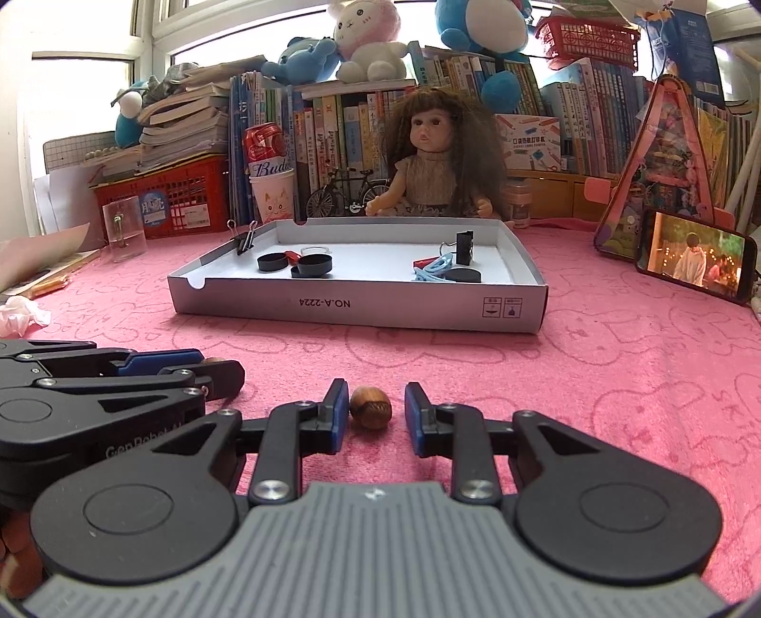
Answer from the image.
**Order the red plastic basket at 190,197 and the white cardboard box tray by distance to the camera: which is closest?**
the white cardboard box tray

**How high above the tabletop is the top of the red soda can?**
6.9 inches

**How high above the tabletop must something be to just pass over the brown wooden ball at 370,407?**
1.0 inches

